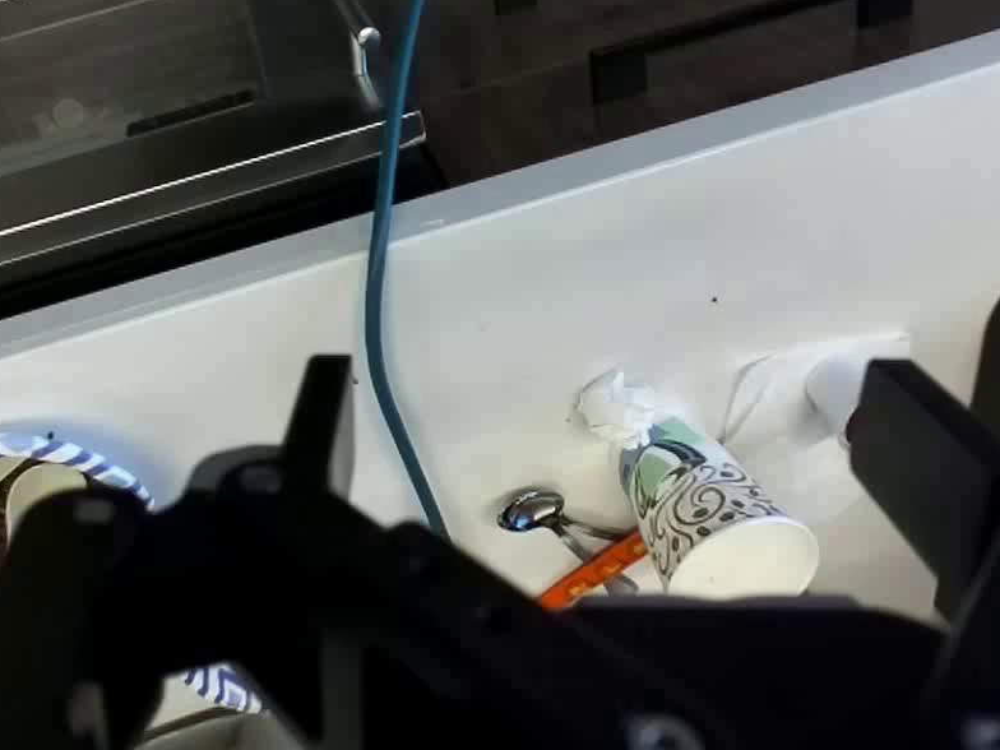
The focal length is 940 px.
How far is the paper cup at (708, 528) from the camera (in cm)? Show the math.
Physical span: about 7.3 cm
Edge pixels: (660, 578), (754, 481)
Span in pixels = sqrt((754 - 660)^2 + (578 - 481)^2) = 135 px
Distance from the camera = focal length * physical span / span in pixels = 940 * 7.3 / 135 = 50.8 cm
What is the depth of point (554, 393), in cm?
55.0
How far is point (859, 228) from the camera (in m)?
0.54
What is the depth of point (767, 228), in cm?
52.1
